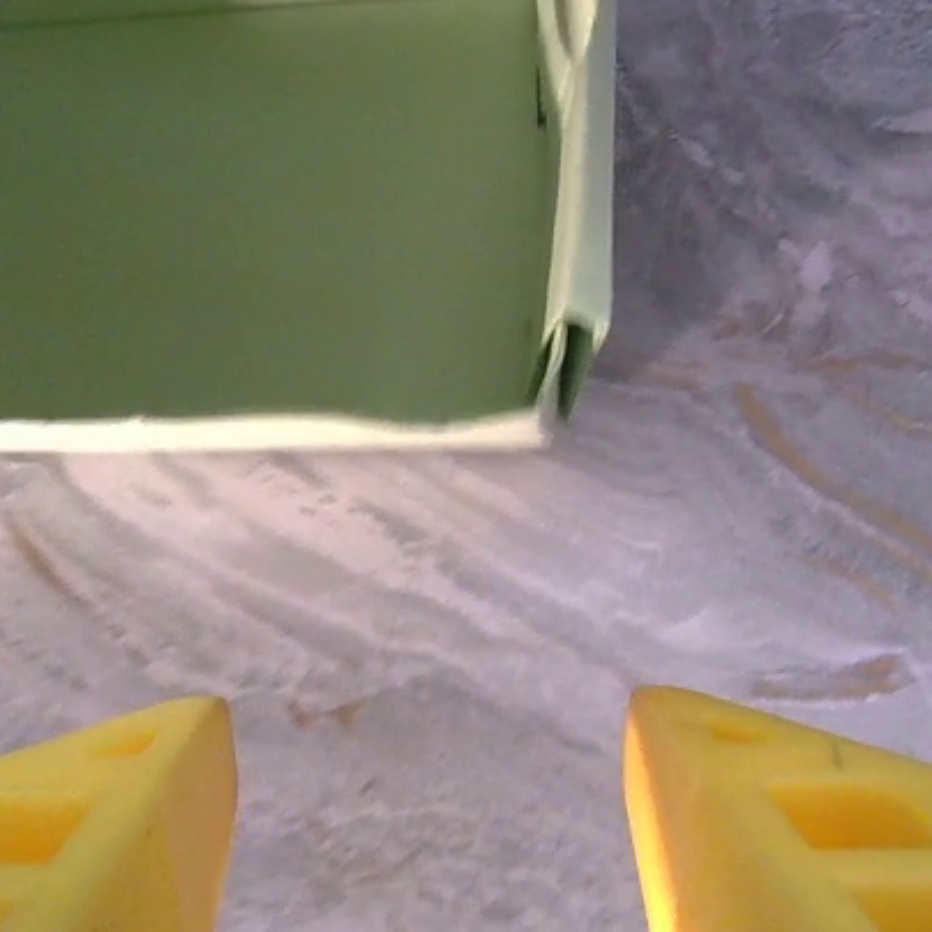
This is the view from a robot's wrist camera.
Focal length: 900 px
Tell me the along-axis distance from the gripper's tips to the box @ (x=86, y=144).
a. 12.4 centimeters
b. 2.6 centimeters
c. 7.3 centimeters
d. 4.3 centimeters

a

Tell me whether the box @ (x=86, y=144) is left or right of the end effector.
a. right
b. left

b

